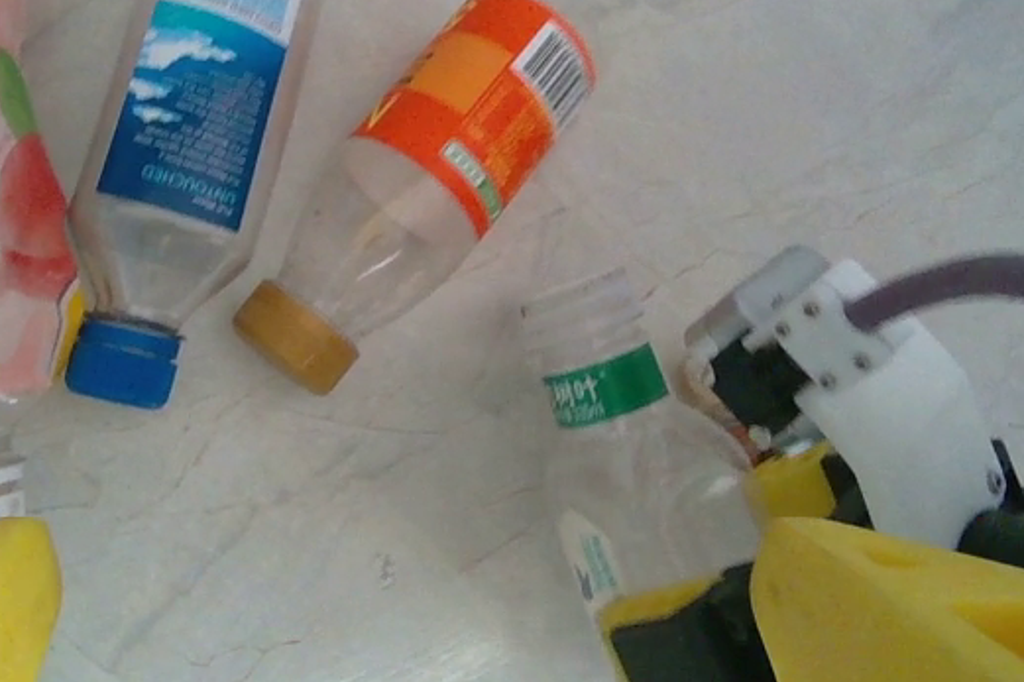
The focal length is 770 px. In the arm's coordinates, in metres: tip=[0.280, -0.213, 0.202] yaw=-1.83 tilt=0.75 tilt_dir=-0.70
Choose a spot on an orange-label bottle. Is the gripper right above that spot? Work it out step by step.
Orange-label bottle: pixel (496, 87)
Going straight down, the gripper lands at: (202, 481)
Error right in the image ≈ 0.079 m
Error up in the image ≈ 0.126 m
Image right, in the arm's axes = (cos(yaw), sin(yaw)) = (cos(-1.83), sin(-1.83)) = (-0.256, -0.967)
Image up, in the arm's axes = (-sin(yaw), cos(yaw)) = (0.967, -0.256)
Move = error right · image right + error up · image up = 0.079 · (-0.256, -0.967) + 0.126 · (0.967, -0.256) = (0.102, -0.109) m
Goal = tip + move = (0.280, -0.213) + (0.102, -0.109) = (0.382, -0.322) m
Distance to move = √(0.102² + (-0.109)²) = 0.149 m
Lined up (within 0.02 m)? 0.149 ≥ 0.02, so no
